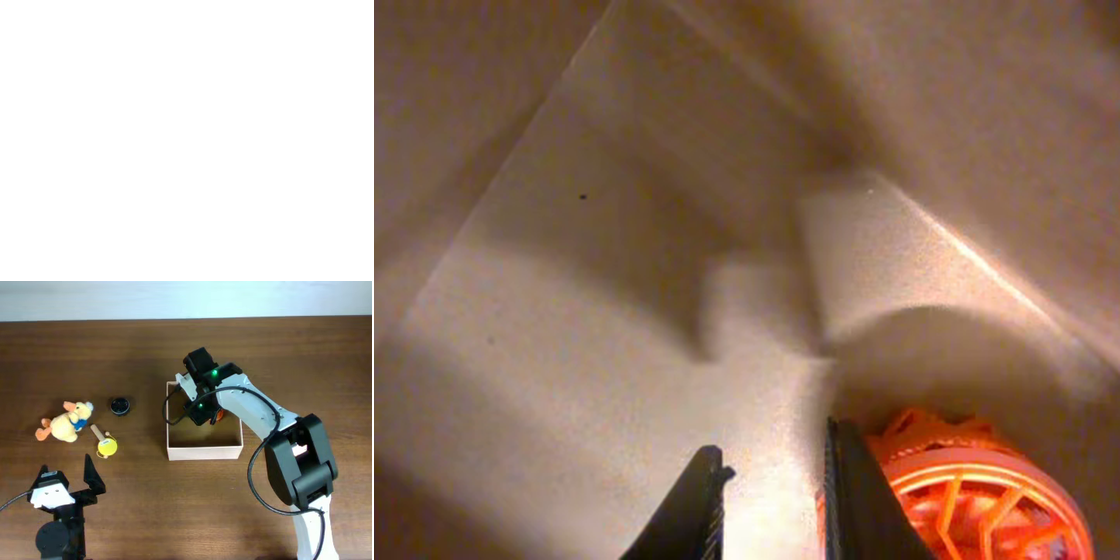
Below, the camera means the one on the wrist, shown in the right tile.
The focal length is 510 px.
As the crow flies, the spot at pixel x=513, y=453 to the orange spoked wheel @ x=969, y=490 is 4.2 inches.
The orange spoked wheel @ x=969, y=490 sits 4.1 inches from the camera.
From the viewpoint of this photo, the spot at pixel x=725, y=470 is 4.7 inches away.
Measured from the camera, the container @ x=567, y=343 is 4.7 inches away.
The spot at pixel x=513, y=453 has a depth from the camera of 4.9 inches.
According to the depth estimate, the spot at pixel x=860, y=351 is 4.5 inches from the camera.
